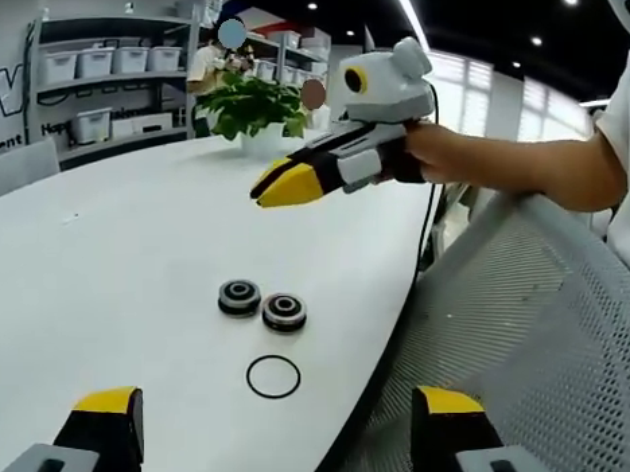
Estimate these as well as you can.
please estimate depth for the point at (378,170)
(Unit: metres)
0.220 m
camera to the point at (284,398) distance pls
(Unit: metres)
0.192 m
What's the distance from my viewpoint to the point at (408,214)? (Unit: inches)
23.7 in
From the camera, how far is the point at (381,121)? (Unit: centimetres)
23.4 cm
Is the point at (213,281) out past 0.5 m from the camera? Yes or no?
no
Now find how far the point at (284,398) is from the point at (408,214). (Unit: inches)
19.7 in
